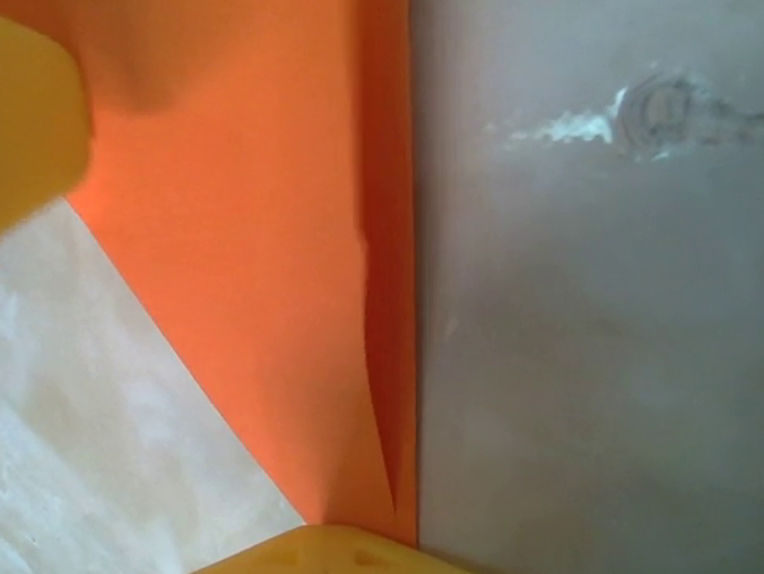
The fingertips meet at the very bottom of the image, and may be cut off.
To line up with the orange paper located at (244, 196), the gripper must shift left.
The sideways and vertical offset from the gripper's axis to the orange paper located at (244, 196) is 1.1 centimeters left and 5.2 centimeters up.
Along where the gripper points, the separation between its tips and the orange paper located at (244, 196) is 1.1 centimeters.
